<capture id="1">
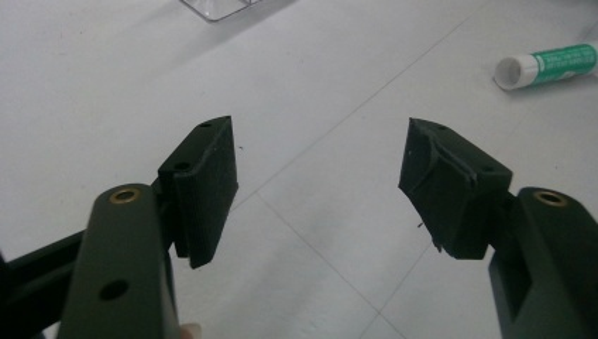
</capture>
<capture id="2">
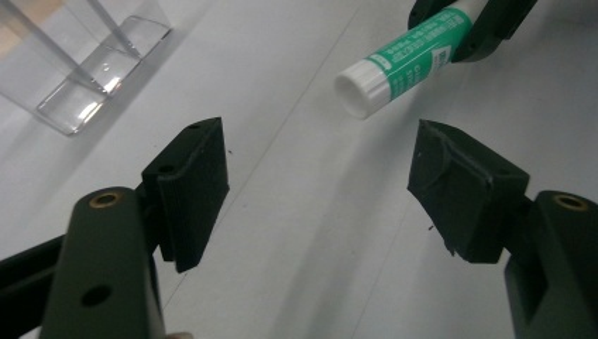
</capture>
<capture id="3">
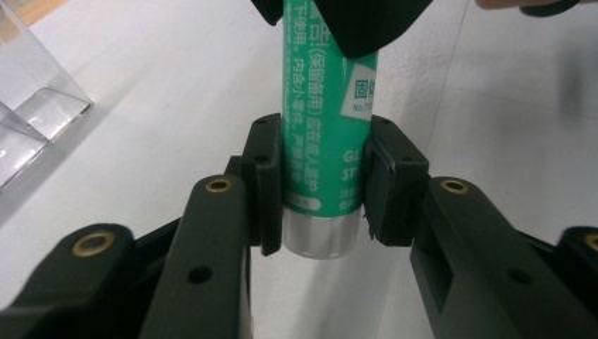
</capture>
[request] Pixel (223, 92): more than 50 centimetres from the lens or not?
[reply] no
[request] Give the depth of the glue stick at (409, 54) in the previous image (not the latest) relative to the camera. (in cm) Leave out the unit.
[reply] 13.9
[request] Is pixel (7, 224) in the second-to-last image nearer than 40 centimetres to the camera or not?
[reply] yes
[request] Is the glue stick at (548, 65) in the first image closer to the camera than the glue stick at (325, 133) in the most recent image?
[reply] no
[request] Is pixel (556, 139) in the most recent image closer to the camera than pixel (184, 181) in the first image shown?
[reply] no
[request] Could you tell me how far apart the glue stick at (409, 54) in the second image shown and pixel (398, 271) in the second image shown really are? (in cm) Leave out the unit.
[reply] 10.4
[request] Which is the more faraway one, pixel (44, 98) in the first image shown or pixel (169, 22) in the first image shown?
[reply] pixel (169, 22) in the first image shown
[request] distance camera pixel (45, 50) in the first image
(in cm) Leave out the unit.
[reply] 22.9
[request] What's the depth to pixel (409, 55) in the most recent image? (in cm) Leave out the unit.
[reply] 22.8
